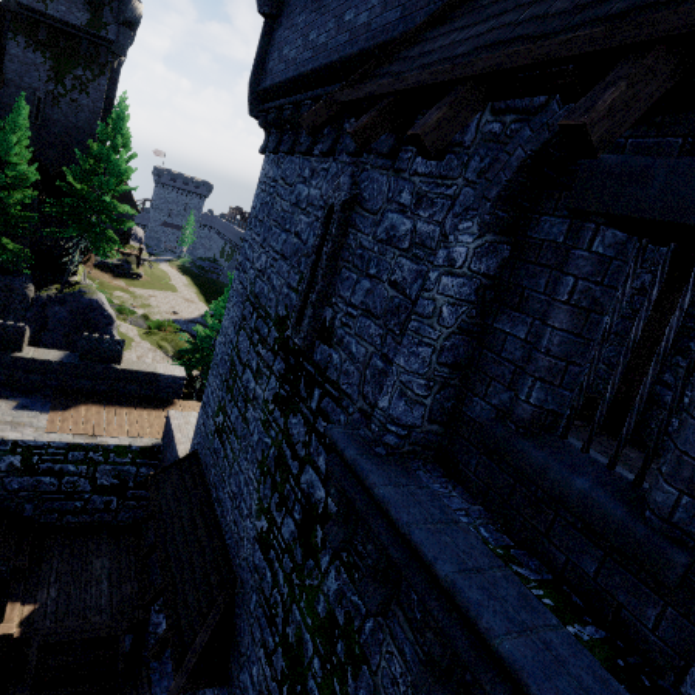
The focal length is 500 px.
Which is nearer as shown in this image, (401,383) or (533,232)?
(533,232)

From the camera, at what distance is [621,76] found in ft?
6.91

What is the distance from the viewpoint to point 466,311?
484cm

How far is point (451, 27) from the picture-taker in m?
4.21

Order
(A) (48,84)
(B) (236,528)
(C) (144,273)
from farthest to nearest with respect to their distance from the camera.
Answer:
(C) (144,273)
(A) (48,84)
(B) (236,528)

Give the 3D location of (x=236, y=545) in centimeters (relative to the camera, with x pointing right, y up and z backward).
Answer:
(-199, -352, -900)

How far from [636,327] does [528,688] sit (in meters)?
2.58

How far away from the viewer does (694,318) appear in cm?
798

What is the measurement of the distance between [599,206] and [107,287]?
69943 mm

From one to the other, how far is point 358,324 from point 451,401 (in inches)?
69.3

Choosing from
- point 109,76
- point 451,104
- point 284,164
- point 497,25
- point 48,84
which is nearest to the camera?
point 451,104

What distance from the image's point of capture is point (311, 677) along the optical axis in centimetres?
611

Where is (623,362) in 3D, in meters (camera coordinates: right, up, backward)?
(2.15, -0.12, -3.87)

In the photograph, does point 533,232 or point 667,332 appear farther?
point 533,232

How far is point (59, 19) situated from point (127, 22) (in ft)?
13.5

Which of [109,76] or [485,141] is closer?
[485,141]

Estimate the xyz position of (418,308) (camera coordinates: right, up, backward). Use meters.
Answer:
(0.72, 0.40, -4.99)

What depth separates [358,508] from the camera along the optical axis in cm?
487

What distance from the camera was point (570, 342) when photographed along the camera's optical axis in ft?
13.7

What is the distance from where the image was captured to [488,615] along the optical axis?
3274 millimetres

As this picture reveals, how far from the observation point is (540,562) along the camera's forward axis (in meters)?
4.06

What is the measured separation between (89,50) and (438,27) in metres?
38.2

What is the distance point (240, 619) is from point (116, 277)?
228 feet
